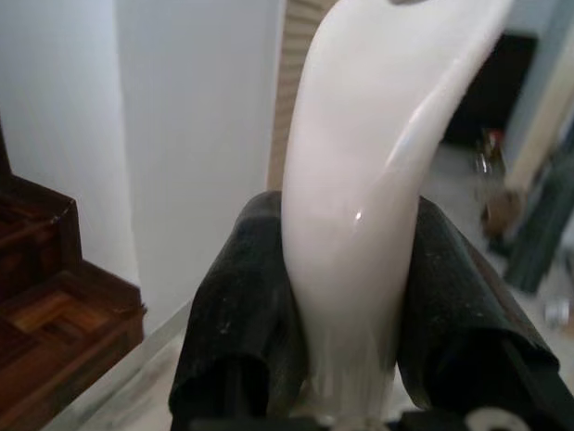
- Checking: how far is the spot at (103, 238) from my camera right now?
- 859 mm
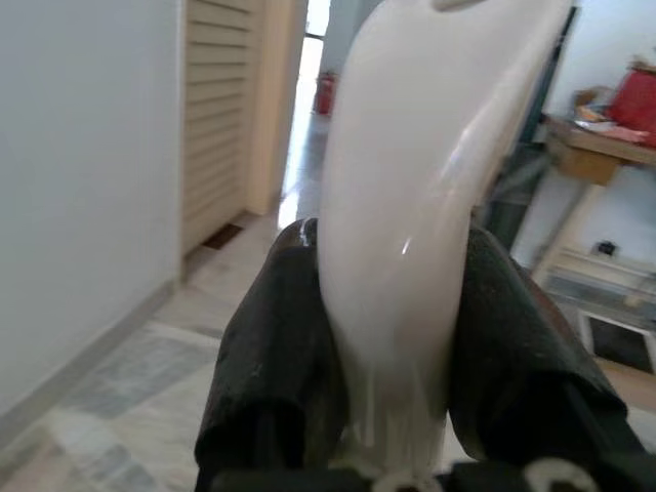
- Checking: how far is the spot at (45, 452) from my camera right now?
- 837 mm
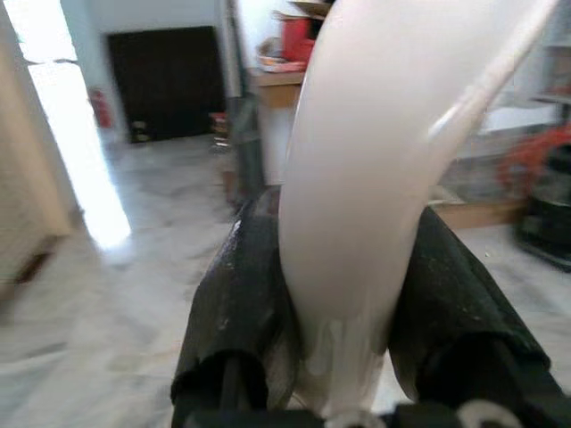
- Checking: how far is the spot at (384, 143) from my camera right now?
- 77 mm
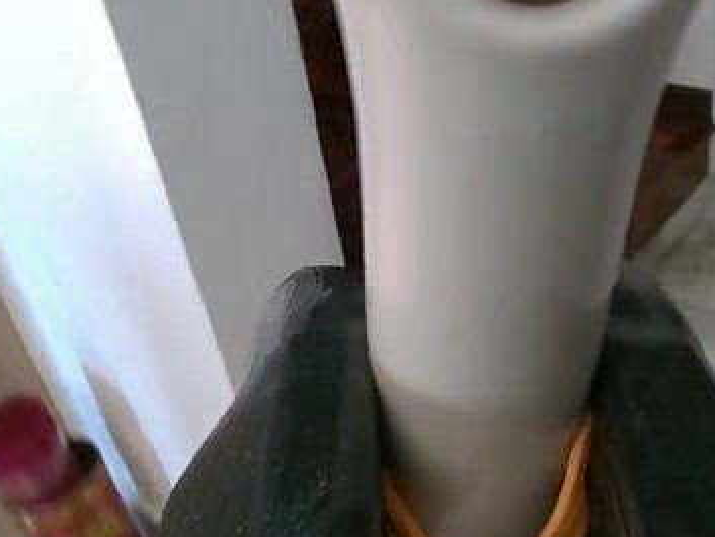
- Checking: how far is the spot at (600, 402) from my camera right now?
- 70 mm
